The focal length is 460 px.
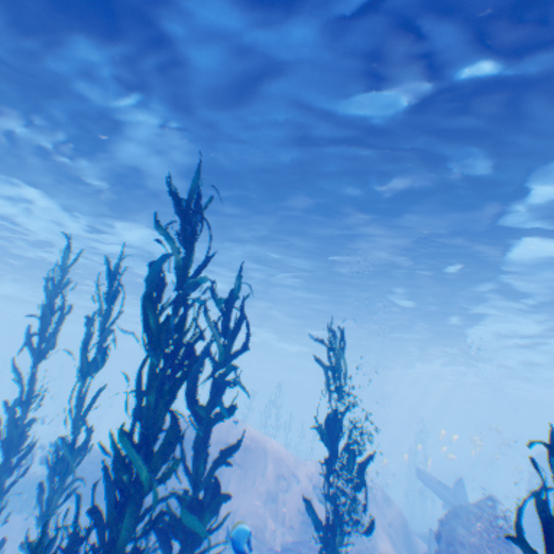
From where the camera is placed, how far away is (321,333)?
39593 millimetres

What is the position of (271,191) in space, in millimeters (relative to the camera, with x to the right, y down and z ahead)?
(-178, -2889, 15125)

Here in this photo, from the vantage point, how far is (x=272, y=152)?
41.8 ft

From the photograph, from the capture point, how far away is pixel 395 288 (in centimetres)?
2364

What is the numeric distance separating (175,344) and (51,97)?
8947mm

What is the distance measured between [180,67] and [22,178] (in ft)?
34.8

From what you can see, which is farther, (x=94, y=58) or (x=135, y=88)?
(x=135, y=88)

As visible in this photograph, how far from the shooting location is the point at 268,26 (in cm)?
836

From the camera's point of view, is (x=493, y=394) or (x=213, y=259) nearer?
(x=213, y=259)

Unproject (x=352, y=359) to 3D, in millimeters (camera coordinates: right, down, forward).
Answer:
(8464, 8921, 52683)

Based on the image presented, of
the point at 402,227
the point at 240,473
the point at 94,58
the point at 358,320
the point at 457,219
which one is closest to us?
the point at 94,58

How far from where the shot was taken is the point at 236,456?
18.2 m

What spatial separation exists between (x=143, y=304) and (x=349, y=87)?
22.0ft

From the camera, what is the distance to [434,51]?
8300 millimetres

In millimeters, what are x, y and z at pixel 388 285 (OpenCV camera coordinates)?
(5629, 325, 23339)

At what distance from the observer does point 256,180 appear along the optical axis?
570 inches

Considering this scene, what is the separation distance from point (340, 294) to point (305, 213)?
10.8m

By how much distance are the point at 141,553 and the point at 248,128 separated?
363 inches

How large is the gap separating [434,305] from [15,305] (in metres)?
46.9

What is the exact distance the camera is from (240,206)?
16.6 m

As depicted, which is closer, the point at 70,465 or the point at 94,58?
the point at 70,465

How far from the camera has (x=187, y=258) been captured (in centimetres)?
611

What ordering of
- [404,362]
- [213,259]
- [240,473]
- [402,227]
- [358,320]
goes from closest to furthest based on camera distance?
[402,227]
[240,473]
[213,259]
[358,320]
[404,362]
